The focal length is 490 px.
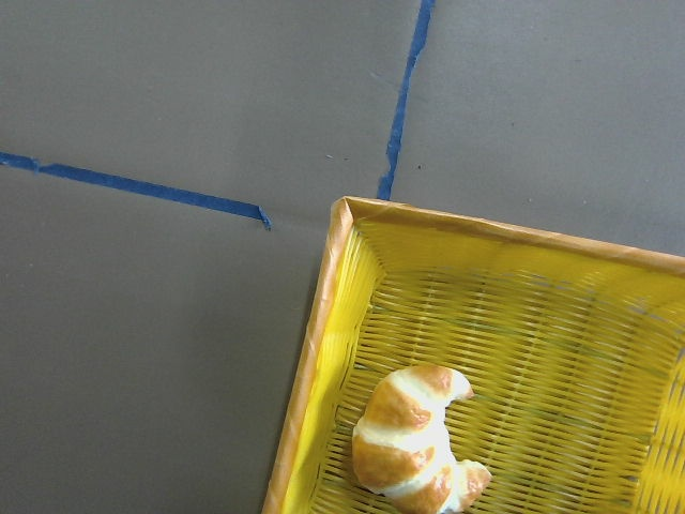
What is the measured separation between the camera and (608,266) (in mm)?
295

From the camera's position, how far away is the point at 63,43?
38.9 centimetres

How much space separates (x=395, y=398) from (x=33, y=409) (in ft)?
0.928

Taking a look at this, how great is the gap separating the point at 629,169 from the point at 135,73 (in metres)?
0.376

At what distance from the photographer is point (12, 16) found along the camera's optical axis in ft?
1.290

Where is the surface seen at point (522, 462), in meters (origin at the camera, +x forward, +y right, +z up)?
(0.343, 0.124, -0.143)

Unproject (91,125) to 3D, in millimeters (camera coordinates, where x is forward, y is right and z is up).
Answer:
(385, -196, 101)

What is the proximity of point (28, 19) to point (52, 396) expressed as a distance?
0.298 meters

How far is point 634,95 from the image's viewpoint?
35.4 cm

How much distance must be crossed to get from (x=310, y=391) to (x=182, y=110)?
0.234 meters

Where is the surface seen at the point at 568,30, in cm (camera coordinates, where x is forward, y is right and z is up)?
(35.9, 16.4, 16.4)

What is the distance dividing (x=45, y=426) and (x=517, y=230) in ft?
1.226

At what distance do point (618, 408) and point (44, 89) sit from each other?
489mm

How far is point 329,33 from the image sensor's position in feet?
1.222

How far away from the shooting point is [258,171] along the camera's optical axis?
1.226ft

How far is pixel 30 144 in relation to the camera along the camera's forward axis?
38.8 centimetres

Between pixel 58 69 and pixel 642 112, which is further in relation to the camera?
pixel 58 69

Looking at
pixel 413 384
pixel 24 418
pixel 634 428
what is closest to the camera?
pixel 413 384

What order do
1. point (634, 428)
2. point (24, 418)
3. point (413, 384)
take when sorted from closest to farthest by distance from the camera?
point (413, 384) → point (634, 428) → point (24, 418)

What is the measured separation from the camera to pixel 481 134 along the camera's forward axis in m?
0.362

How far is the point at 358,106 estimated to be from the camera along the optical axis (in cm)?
36.9

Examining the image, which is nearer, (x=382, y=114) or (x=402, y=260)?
(x=402, y=260)

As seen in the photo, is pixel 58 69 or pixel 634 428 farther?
pixel 58 69
